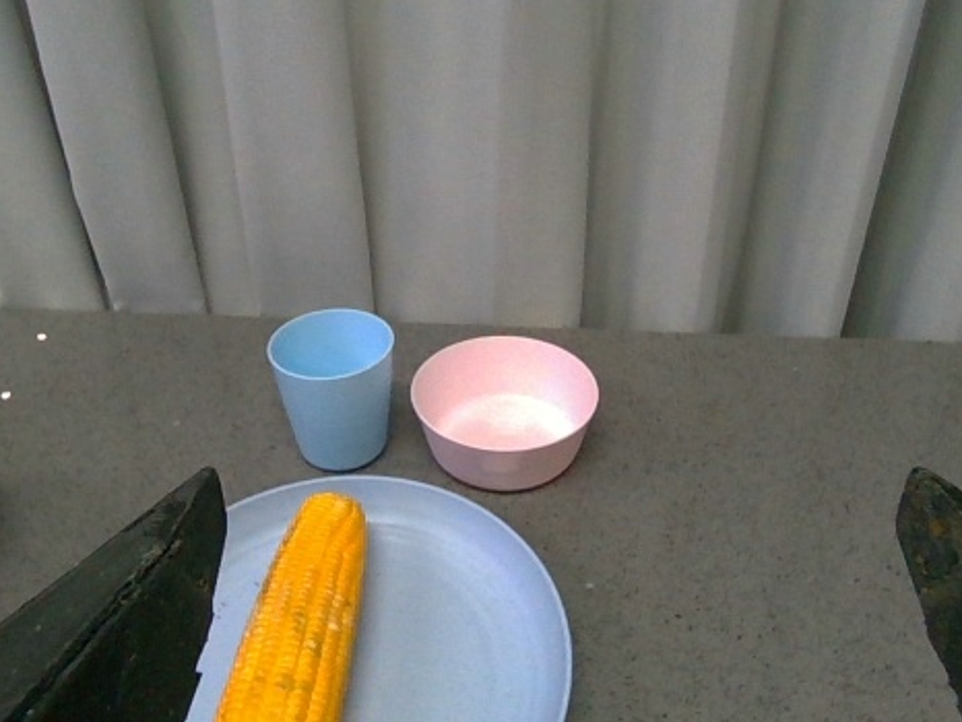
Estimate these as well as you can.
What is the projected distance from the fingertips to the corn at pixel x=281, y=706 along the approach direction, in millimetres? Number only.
130

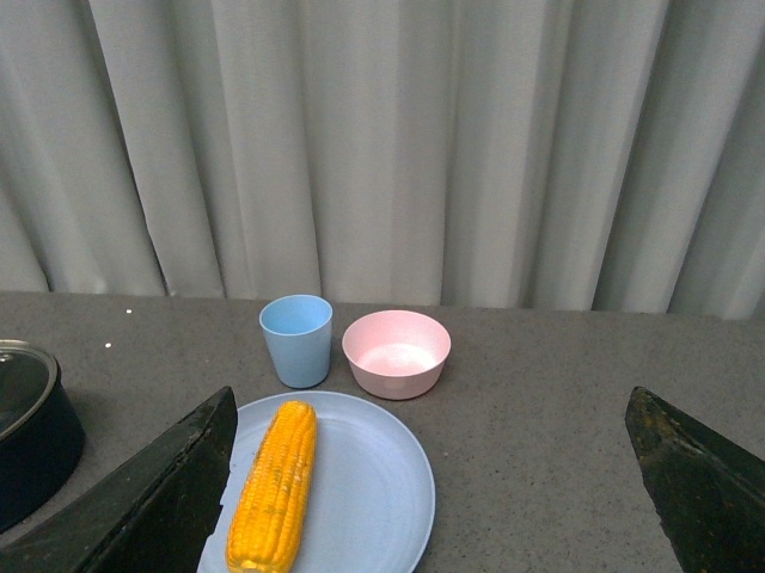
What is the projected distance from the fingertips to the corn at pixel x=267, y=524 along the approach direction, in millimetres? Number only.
131

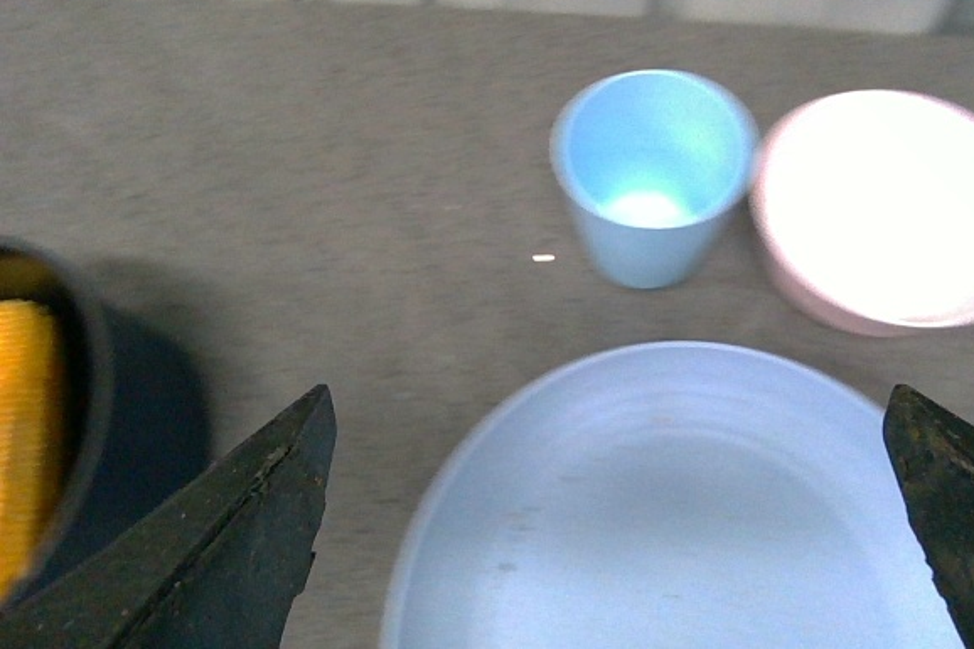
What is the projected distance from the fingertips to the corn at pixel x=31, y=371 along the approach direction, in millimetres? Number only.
131

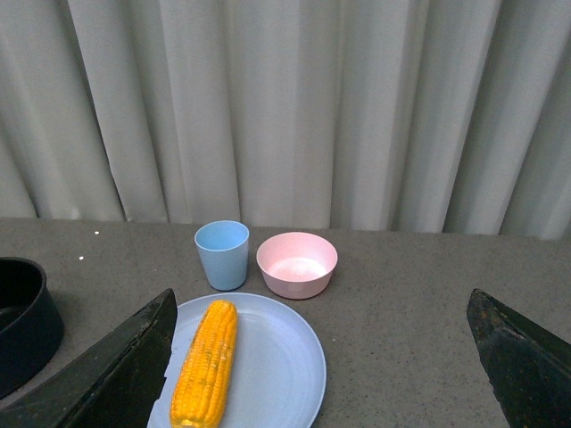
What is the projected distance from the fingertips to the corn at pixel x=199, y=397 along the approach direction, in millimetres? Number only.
125

